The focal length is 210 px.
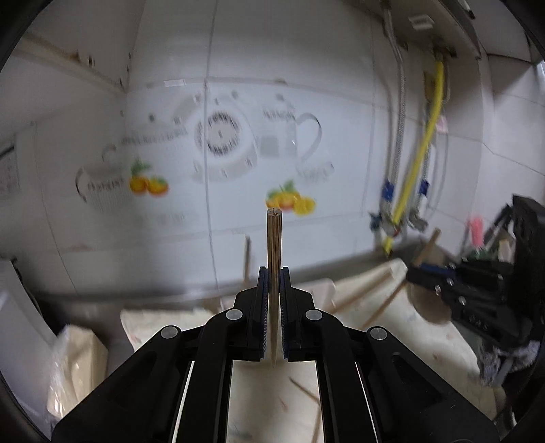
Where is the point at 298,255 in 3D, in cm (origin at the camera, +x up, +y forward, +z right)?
(-7.3, 43.4, 4.9)

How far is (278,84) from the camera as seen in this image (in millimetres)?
287

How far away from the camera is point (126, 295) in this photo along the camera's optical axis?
0.32m

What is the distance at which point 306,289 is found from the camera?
355 mm

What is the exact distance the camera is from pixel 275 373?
315 mm

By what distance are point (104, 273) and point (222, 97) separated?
0.38 meters

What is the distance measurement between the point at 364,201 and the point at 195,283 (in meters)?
0.40

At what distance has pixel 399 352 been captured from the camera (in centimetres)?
5.0

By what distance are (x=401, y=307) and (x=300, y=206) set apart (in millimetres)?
399

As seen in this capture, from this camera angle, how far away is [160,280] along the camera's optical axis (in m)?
0.34

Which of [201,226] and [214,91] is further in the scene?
[201,226]

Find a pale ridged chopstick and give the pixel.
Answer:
(274, 245)

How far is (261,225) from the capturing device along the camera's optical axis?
1.233 ft

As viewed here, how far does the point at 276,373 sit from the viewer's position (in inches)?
12.37

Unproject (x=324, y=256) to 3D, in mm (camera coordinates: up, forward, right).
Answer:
(-81, 464, 113)

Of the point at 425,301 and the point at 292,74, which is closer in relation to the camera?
the point at 292,74

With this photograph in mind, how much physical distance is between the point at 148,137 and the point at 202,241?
0.19 meters

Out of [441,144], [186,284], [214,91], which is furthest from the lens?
[441,144]
